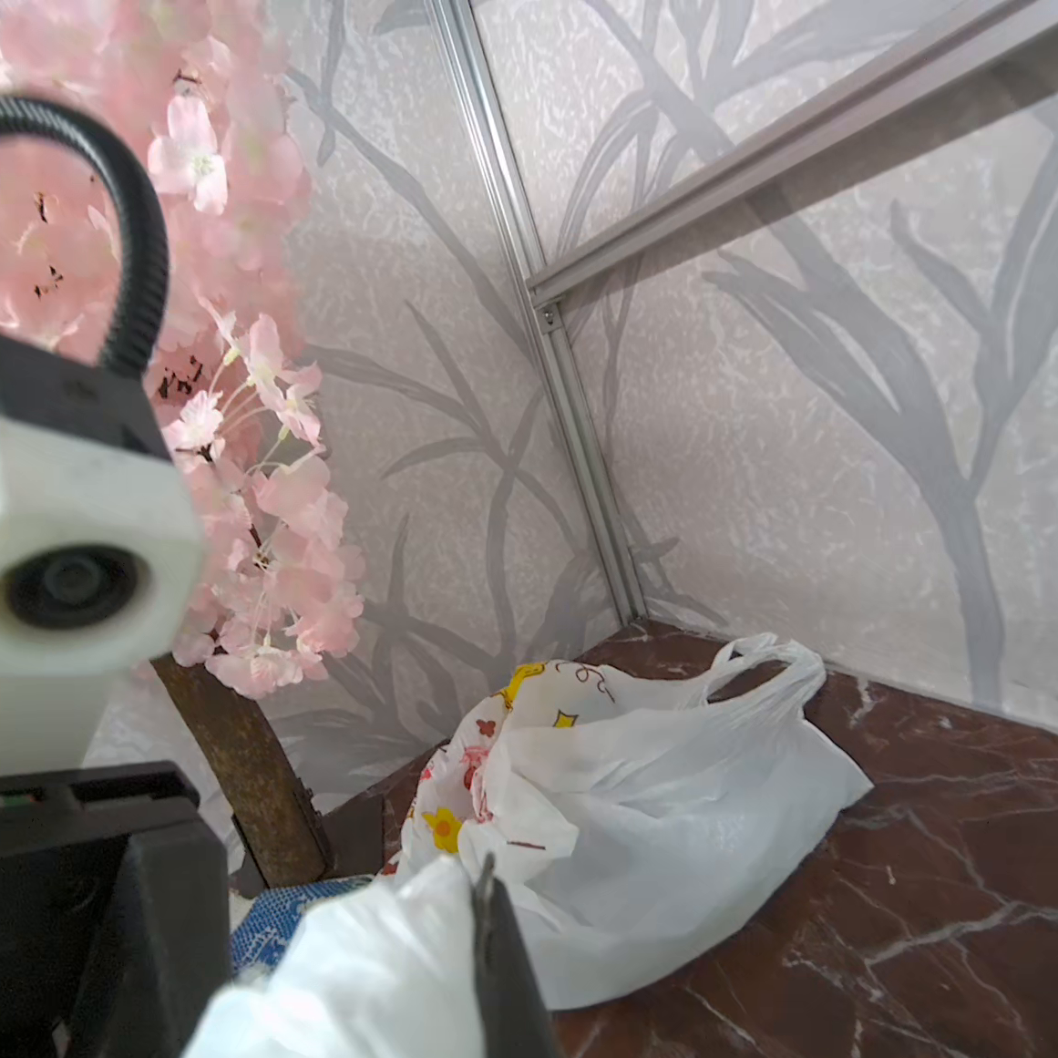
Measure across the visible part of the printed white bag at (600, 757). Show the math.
Real size ~ 22.2 cm
Endpoints: (513, 677), (761, 904)
Size in the image = sqrt((761 - 513)**2 + (904 - 677)**2) = 336 px
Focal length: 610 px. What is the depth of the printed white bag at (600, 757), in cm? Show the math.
Distance = focal length * real size / size in the image = 610 * 22.2 / 336 = 40.3 cm
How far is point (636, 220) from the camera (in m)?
0.53
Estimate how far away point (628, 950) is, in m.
0.33
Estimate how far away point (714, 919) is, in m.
0.34
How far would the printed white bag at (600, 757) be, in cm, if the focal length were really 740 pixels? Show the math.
Distance = focal length * real size / size in the image = 740 * 22.2 / 336 = 48.9 cm
